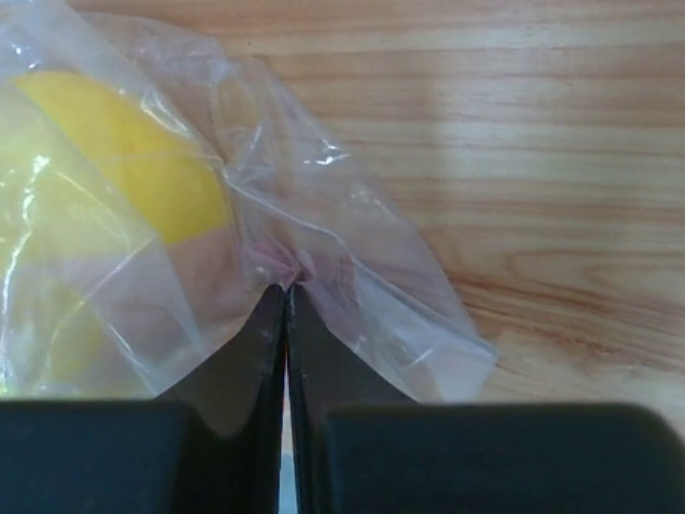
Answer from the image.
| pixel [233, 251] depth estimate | 15 centimetres |
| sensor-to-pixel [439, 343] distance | 13 centimetres |
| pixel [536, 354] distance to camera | 13 centimetres |
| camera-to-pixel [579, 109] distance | 10 centimetres |
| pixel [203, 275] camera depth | 15 centimetres |
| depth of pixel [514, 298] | 12 centimetres |
